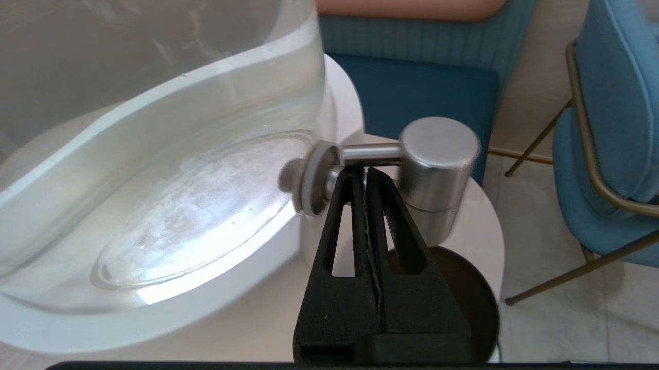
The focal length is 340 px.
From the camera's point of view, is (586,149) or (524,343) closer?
(586,149)

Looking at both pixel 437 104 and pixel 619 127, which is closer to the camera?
pixel 619 127

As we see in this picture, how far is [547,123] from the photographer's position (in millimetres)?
1203

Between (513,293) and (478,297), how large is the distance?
1047 mm

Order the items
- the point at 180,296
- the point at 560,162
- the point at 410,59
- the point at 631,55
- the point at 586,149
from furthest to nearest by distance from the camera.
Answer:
the point at 410,59 → the point at 560,162 → the point at 586,149 → the point at 631,55 → the point at 180,296

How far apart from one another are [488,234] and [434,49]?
2.867 ft

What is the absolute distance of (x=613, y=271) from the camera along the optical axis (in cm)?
106.6

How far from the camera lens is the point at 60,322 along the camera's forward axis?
4.74 inches

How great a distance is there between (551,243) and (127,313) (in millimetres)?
1330

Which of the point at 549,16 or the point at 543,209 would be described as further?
the point at 543,209

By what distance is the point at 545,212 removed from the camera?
47.96 inches

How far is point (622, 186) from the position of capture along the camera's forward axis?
565 millimetres

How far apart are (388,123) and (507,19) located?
0.446m

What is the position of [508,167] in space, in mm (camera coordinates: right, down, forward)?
(723, -84, 1355)

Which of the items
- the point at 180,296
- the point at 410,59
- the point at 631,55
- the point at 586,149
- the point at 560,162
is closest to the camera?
the point at 180,296

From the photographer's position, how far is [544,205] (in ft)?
4.054

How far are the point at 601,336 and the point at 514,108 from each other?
0.770m

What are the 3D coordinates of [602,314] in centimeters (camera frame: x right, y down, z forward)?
(82.0, 38.3, 100.0)

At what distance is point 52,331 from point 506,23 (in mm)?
1160

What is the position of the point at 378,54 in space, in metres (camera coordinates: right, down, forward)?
(0.165, -0.465, 1.159)

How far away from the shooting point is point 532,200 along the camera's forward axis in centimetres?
125.4

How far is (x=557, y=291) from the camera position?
1054mm

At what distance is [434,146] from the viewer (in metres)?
0.109
